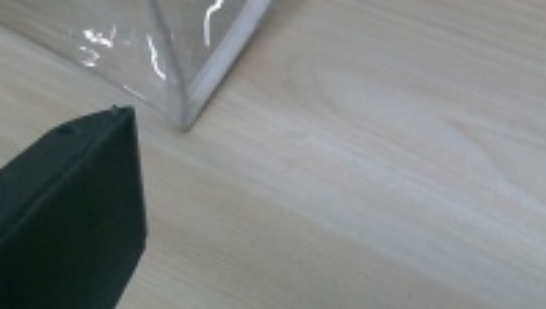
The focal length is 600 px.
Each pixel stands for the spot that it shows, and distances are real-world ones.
The distance from pixel x=472, y=238 to pixel x=64, y=108 is 19.2 centimetres.
From the look of it, pixel x=472, y=238 is 23.7 centimetres from the camera.
From the look of it, pixel x=357, y=158 is 26.0 centimetres from the camera.
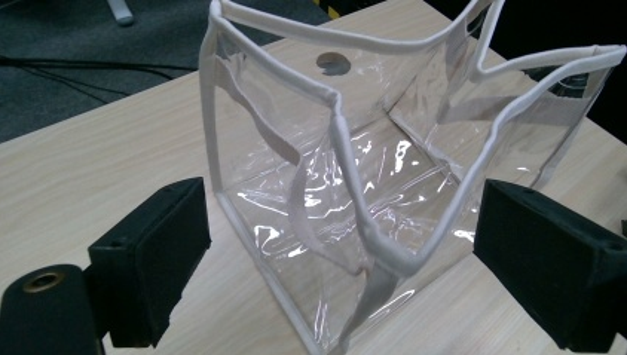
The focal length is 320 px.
The distance from pixel x=336, y=220 to pixel x=422, y=199 is 10.4 centimetres.
From the look of it, pixel x=336, y=220 is 34.3 centimetres from the camera.
From the look of it, pixel x=174, y=337 is 27.5 centimetres from the camera.
